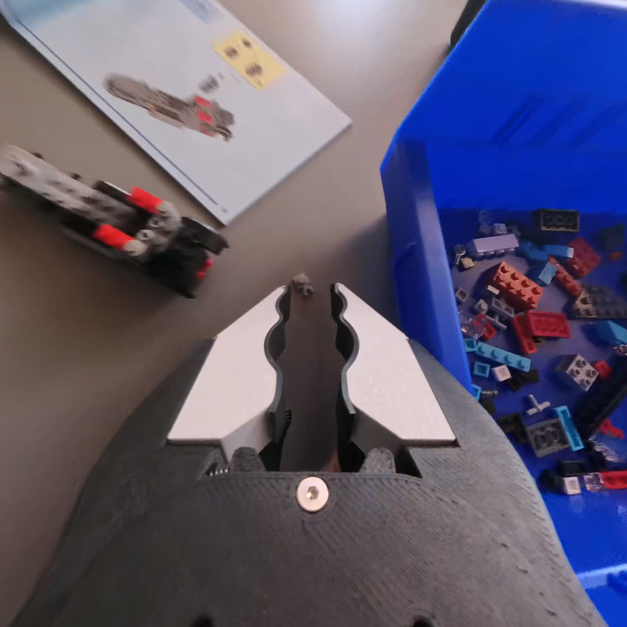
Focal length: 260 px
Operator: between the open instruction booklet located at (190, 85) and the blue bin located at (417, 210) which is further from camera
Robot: The open instruction booklet
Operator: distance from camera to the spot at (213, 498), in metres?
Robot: 0.049 metres
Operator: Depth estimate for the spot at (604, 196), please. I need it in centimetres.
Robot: 18.7 centimetres
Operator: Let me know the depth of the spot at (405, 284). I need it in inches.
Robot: 5.2 inches
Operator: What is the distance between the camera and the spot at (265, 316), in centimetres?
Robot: 10.7 centimetres
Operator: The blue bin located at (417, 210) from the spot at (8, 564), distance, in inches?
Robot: 9.6 inches
